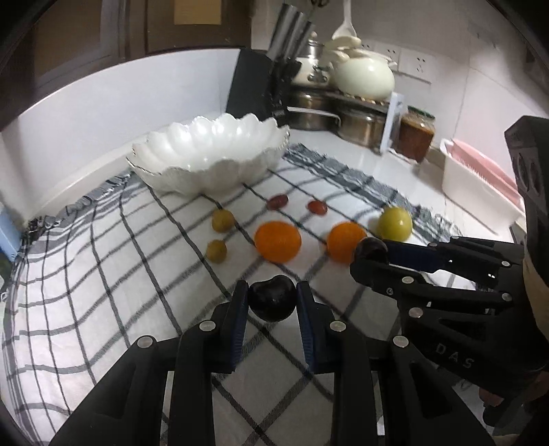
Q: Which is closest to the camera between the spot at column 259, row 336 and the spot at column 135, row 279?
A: the spot at column 259, row 336
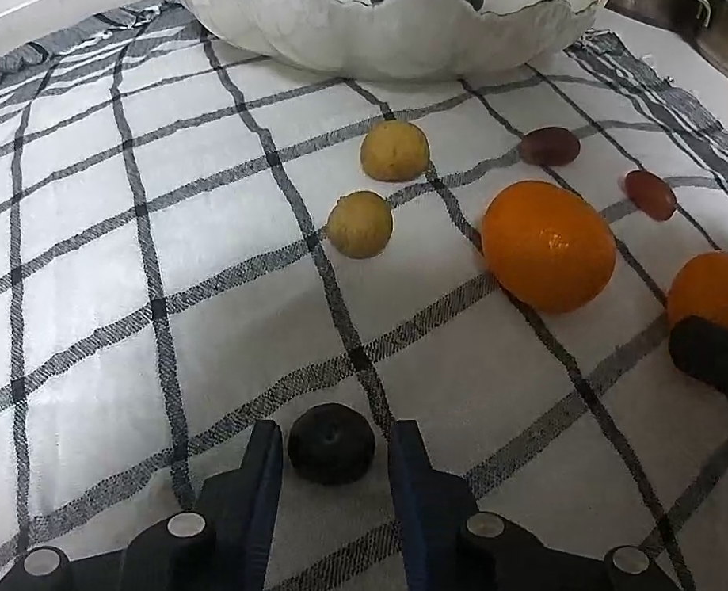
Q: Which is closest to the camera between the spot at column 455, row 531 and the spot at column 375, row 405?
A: the spot at column 455, row 531
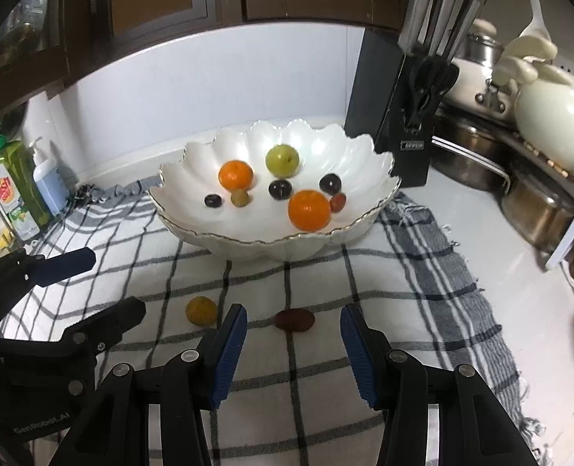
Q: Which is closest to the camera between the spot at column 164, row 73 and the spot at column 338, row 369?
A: the spot at column 338, row 369
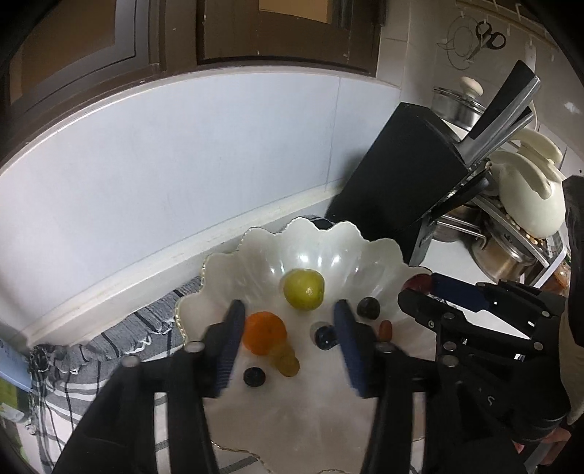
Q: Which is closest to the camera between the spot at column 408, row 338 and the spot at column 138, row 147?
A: the spot at column 138, row 147
